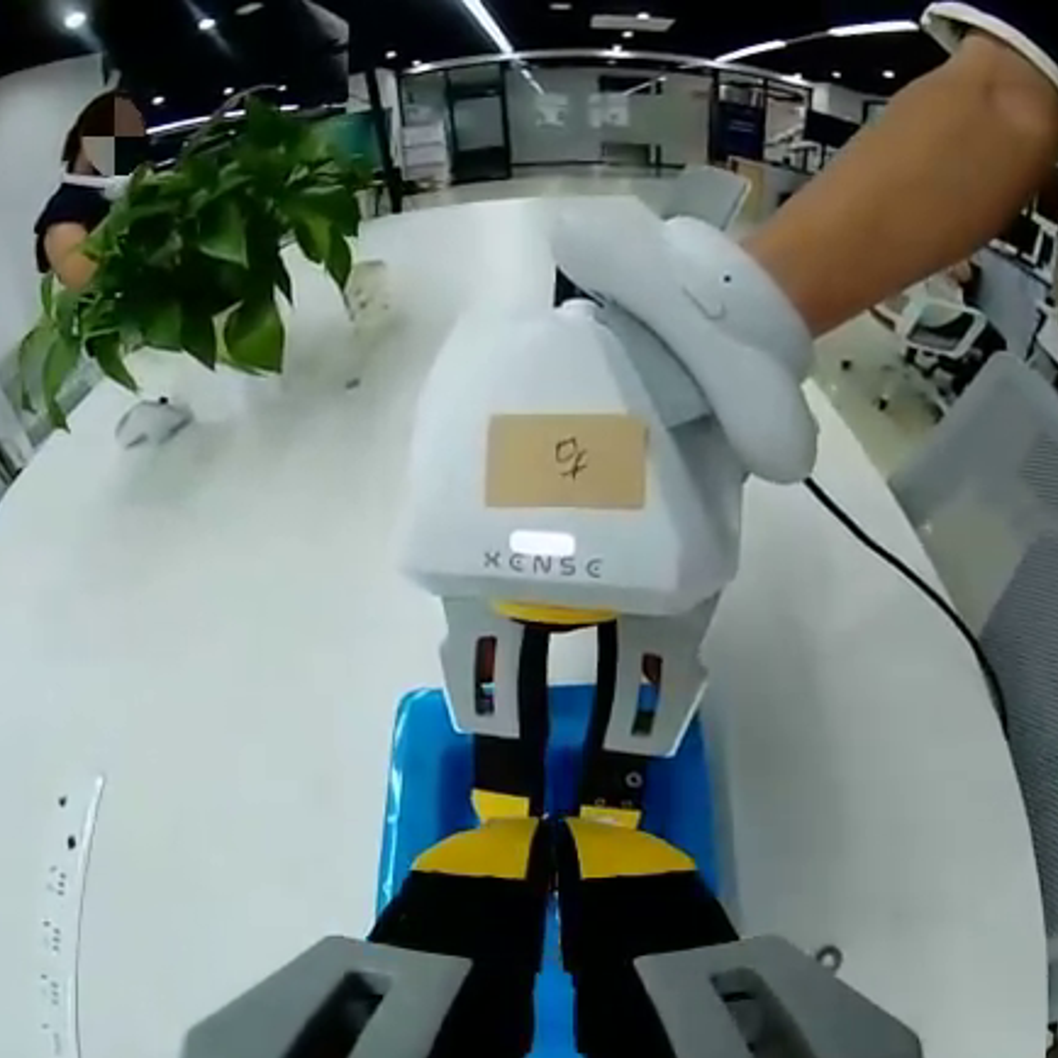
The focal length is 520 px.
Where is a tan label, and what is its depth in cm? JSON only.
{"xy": [547, 461], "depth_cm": 8.1}
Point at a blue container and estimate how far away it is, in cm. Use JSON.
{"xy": [432, 754], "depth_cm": 22.0}
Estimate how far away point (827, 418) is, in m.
0.416
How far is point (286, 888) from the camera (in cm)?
19.6
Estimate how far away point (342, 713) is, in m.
0.258
